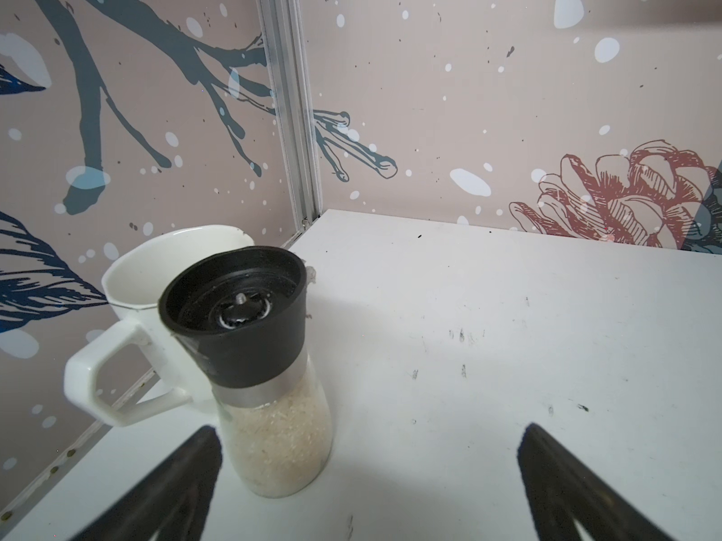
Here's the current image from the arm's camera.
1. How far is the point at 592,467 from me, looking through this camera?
About 18.7 cm
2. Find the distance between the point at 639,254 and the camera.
About 36.6 cm
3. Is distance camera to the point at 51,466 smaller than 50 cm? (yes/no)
Yes
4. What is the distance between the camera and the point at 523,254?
About 37.9 cm
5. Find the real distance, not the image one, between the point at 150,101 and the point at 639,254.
About 56.4 cm
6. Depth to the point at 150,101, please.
About 28.8 cm
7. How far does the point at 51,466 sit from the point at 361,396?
About 26.2 cm
